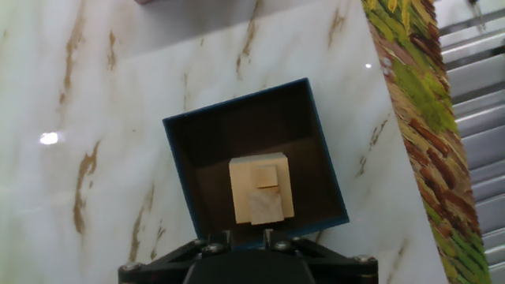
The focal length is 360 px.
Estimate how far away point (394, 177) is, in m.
0.41
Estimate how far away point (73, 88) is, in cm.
40.9
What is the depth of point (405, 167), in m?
0.41
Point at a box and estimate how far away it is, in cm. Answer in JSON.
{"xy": [263, 122], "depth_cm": 40.7}
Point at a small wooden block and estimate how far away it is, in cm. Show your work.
Position in the image: (265, 205)
Edges: (262, 188), (267, 222)
Apparent size = √((267 − 262)² + (222 − 188)²) = 34 px
Actual size ≈ 3.1 cm
Depth = focal length × actual size ÷ apparent size = 360 × 3.1 ÷ 34 = 32.8 cm
